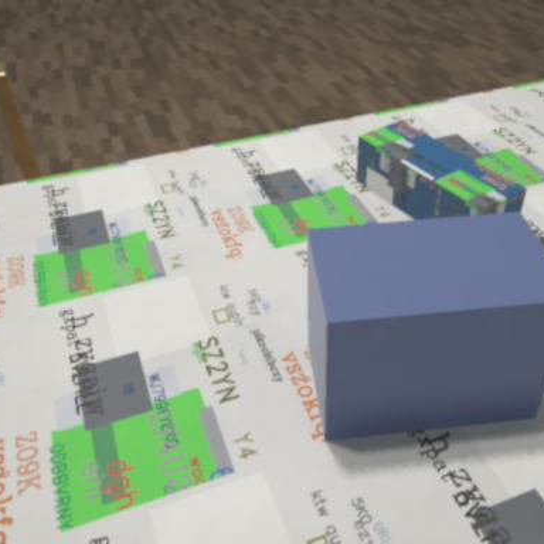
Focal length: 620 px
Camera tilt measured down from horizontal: 40°
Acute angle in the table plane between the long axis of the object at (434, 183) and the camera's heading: 31°
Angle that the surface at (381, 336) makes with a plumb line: 0°
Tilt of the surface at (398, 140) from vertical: 90°
